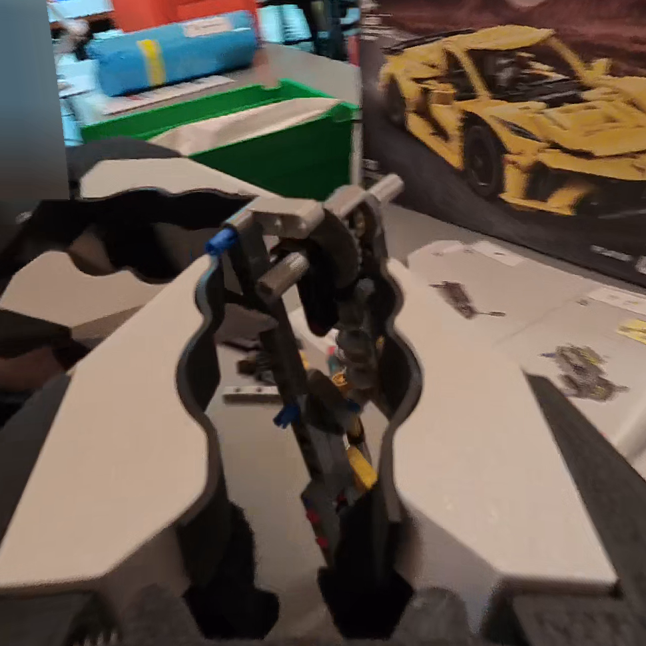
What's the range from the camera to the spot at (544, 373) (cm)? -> 36.9 cm.
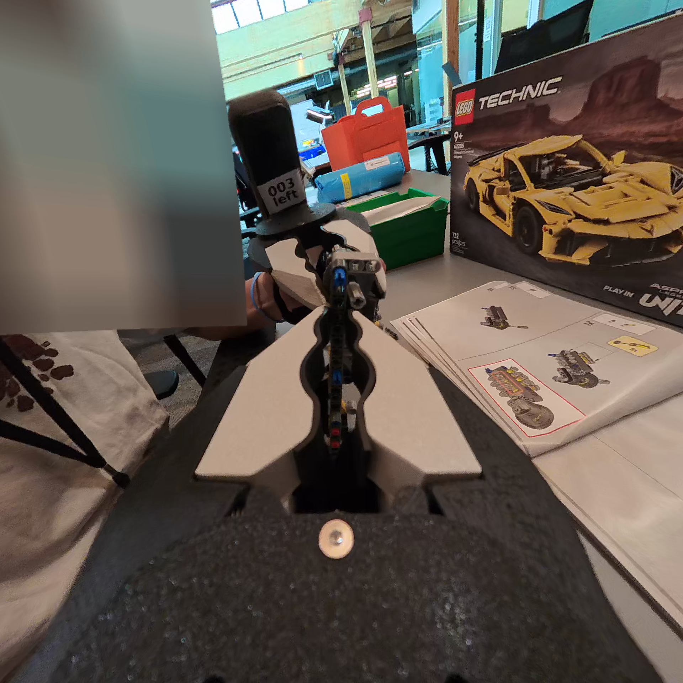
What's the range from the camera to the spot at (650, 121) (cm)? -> 26.9 cm.
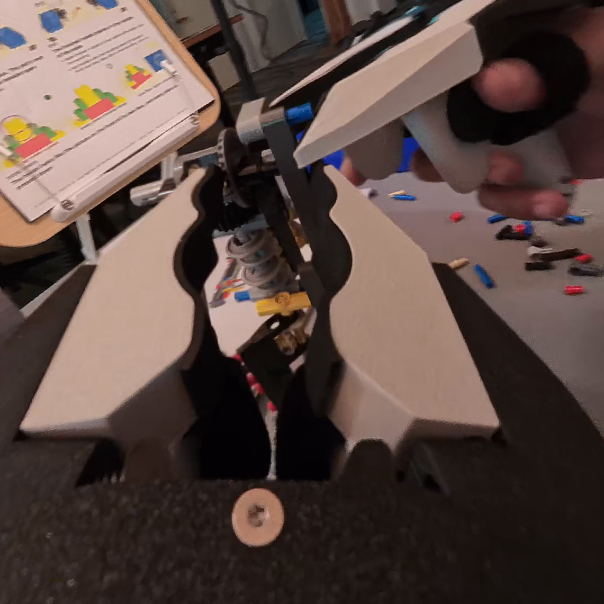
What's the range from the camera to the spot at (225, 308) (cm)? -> 41.8 cm.
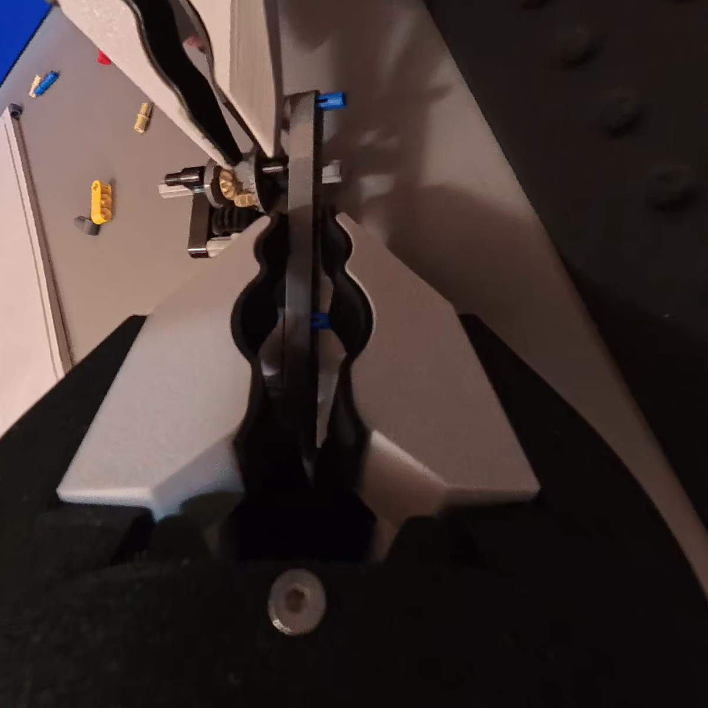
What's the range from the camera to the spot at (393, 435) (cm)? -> 7.6 cm.
